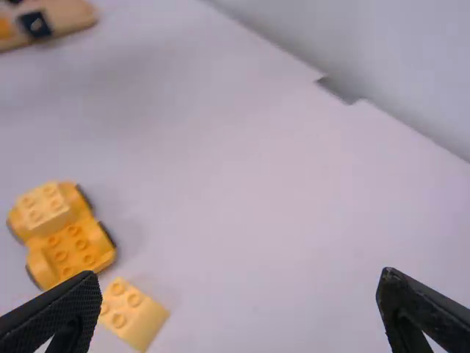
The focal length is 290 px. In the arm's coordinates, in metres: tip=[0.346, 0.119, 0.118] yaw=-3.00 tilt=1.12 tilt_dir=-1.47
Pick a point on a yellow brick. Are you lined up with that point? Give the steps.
Yellow brick: at (129, 314)
Spot straight below the gripper: (220, 352)
Error right in the image ≈ -0.066 m
Error up in the image ≈ 0.019 m
Image right, in the arm's axes = (cos(yaw), sin(yaw)) = (cos(-3.00), sin(-3.00)) = (-0.990, -0.141)
Image up, in the arm's axes = (-sin(yaw), cos(yaw)) = (0.141, -0.990)
Move = error right × image right + error up × image up = -0.066 × (-0.990, -0.141) + 0.019 × (0.141, -0.990) = (0.068, -0.010) m
Goal = tip + move = (0.346, 0.119) + (0.068, -0.010) = (0.414, 0.109) m
Length of the move = √(0.068² + (-0.010)²) = 0.069 m
Lined up (within 0.02 m)? 0.069 ≥ 0.02, so no
